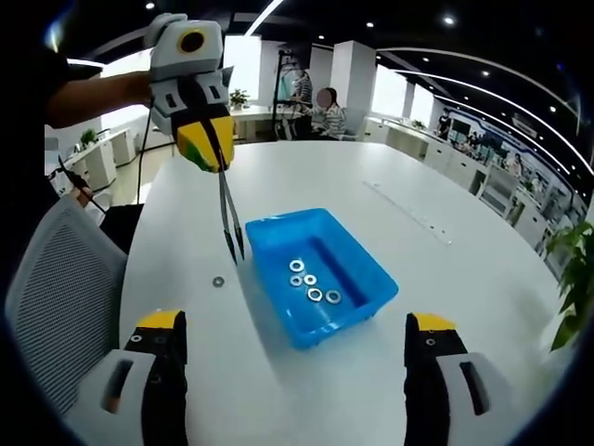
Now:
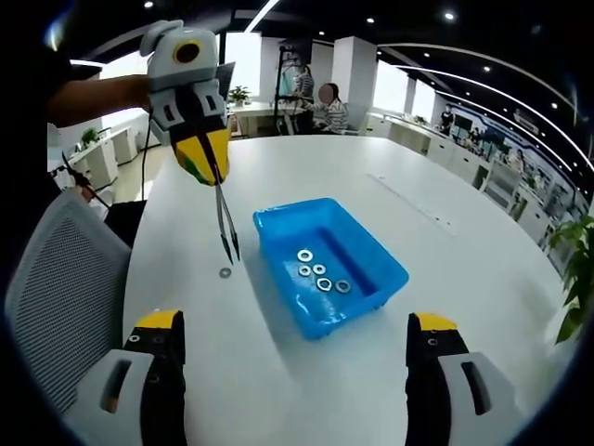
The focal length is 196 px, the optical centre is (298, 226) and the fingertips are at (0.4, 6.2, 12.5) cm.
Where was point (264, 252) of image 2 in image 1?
[257, 262]
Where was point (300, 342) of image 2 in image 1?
[290, 351]
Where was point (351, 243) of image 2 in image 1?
[342, 254]
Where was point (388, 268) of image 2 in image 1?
[378, 280]
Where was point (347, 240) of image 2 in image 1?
[339, 250]
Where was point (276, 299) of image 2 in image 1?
[267, 309]
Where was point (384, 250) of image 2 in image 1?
[375, 262]
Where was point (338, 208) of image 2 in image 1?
[330, 218]
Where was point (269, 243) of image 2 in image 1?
[261, 254]
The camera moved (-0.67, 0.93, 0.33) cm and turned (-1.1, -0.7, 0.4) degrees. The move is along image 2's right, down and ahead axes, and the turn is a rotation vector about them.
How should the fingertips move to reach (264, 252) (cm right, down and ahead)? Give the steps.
Match in image 1: (257, 262)
Lens distortion: small
With the camera's turn undone = (257, 262) rotated by (1.1, 0.7, -0.4) degrees = (260, 258)
Disparity in y = 258 − 252 = 6 px, too small to triangulate
Depth by eye ≈ 25.2 cm
Right of the camera = (x − centre x) × depth ÷ focal length = (264 − 298) × 25.2 ÷ 196 = -4.4 cm
Down from the camera = (y − centre y) × depth ÷ focal length = (252 − 226) × 25.2 ÷ 196 = 3.3 cm
From the fingertips = (right, down, depth) − fingertips = (-4.4, 3.3, 25.2) − (0.4, 6.2, 12.5) = (-4.8, -2.9, 12.7) cm
Is that point where the fingertips would close? no
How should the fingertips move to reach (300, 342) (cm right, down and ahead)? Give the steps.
Match in image 1: (290, 351)
Lens distortion: too large to triangulate
Depth by eye ≈ 17.2 cm
Right of the camera ≈ 0.2 cm
Down from the camera ≈ 11.6 cm
From the fingertips = (right, down, depth) − fingertips = (0.2, 11.6, 17.2) − (0.4, 6.2, 12.5) = (-0.2, 5.4, 4.7) cm
Is that point where the fingertips would close? no
